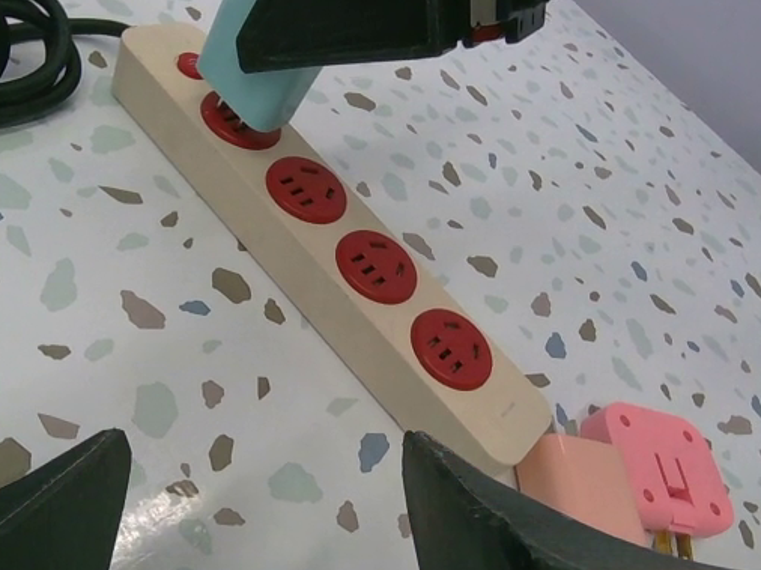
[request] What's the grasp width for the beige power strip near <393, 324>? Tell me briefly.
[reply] Probably around 0.052 metres.
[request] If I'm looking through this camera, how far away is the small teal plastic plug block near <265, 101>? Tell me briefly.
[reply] Roughly 0.221 metres.
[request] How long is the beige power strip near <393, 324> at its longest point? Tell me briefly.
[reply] around 0.244 metres
